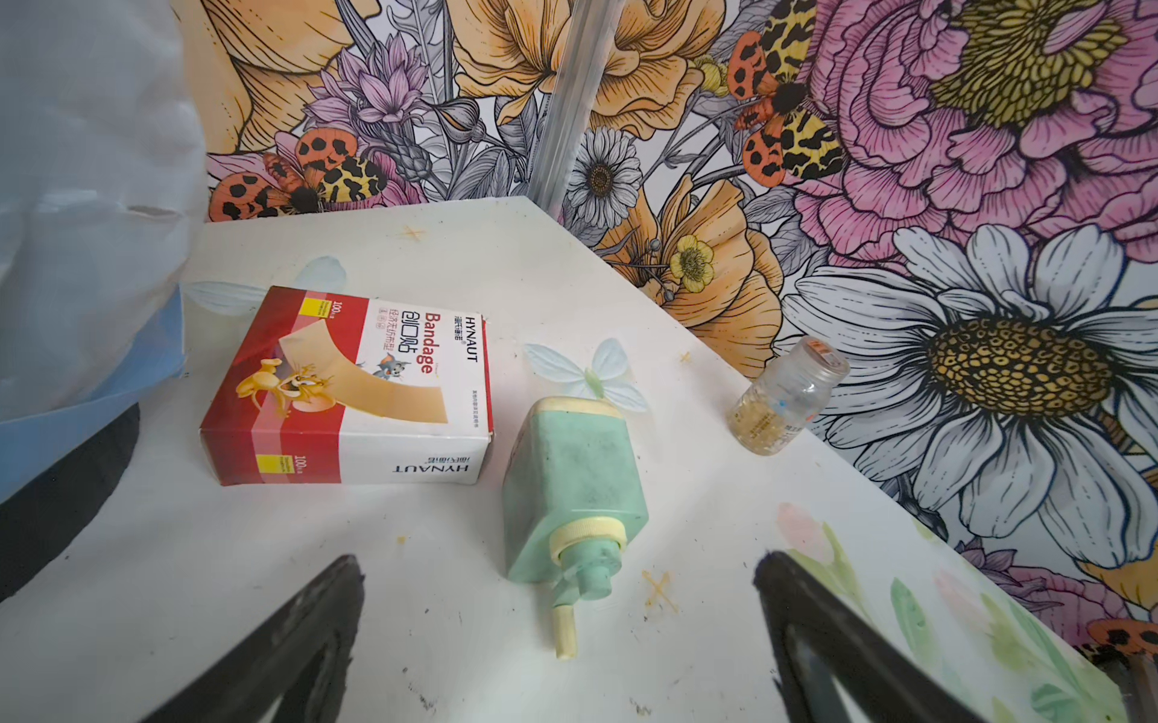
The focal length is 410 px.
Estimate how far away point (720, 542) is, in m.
0.280
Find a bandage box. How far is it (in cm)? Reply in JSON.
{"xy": [351, 397], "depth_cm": 21.7}
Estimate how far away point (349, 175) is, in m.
0.406
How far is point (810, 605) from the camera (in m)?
0.077
